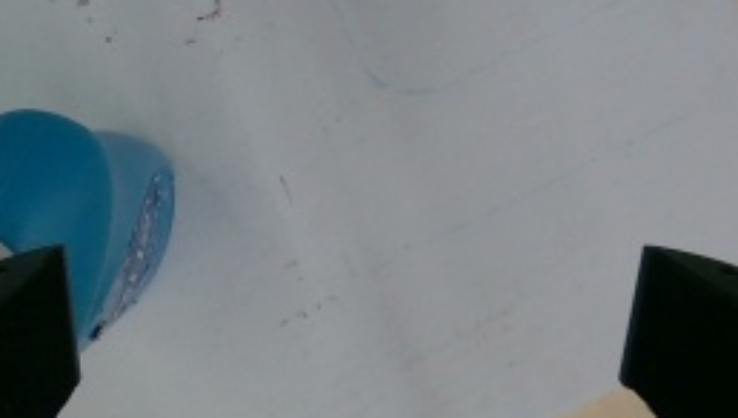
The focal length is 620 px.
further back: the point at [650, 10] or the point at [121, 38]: The point at [650, 10]
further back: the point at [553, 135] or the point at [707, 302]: The point at [553, 135]
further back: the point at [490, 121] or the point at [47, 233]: The point at [490, 121]
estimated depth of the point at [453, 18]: 33.4 cm
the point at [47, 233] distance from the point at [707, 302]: 13.7 cm
